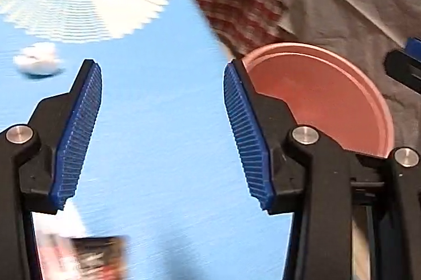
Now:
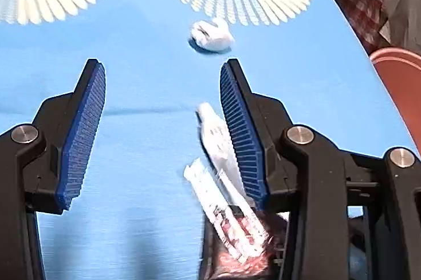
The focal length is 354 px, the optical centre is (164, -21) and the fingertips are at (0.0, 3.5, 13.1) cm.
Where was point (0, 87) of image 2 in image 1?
out of view
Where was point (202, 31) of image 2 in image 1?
[29, 56]
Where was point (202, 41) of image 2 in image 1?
[27, 66]
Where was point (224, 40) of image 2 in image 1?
[45, 64]
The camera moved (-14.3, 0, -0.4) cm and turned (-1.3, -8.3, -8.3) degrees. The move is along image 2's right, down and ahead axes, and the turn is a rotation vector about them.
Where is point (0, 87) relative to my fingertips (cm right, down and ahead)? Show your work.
Same point in image 1: out of view, so can't triangulate
Depth ≈ 27.3 cm
Right of the camera ≈ -14.2 cm
Down from the camera ≈ 9.4 cm
Offset = (right, down, depth) - fingertips = (-14.2, 9.4, 27.3) - (0.0, 3.5, 13.1) = (-14.2, 5.9, 14.2) cm
Between the fingers? no
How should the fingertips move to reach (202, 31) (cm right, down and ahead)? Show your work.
Same point in image 1: (29, 56)
Lens distortion: too large to triangulate
Depth ≈ 37.1 cm
Right of the camera = (x - centre x) × depth / focal length = (202 - 164) × 37.1 / 354 = 4.0 cm
Down from the camera = (y - centre y) × depth / focal length = (31 - (-21)) × 37.1 / 354 = 5.4 cm
Offset = (right, down, depth) - fingertips = (4.0, 5.4, 37.1) - (0.0, 3.5, 13.1) = (4.0, 1.9, 24.0) cm
Between the fingers? no
